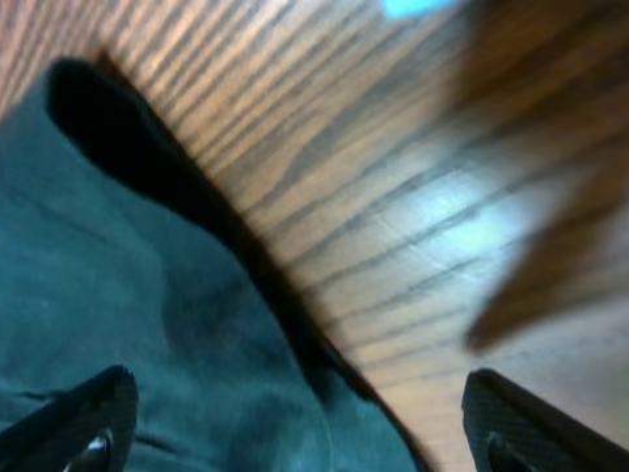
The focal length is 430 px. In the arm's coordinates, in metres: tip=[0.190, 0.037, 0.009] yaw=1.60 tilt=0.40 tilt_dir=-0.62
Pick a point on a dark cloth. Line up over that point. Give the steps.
Dark cloth: pixel (57, 279)
Spot straight below the gripper: (318, 318)
Error right in the image ≈ -0.071 m
Error up in the image ≈ 0.003 m
Image right, in the arm's axes = (cos(yaw), sin(yaw)) = (cos(1.60), sin(1.60)) = (-0.029, 1.000)
Image up, in the arm's axes = (-sin(yaw), cos(yaw)) = (-1.000, -0.029)
Move = error right · image right + error up · image up = -0.071 · (-0.029, 1.000) + 0.003 · (-1.000, -0.029) = (-0.001, -0.071) m
Target = tip + move = (0.190, 0.037) + (-0.001, -0.071) = (0.189, -0.034) m
Distance to move = √((-0.001)² + (-0.071)²) = 0.071 m
Lined up to begin with (within 0.02 m)? 0.071 ≥ 0.02, so no
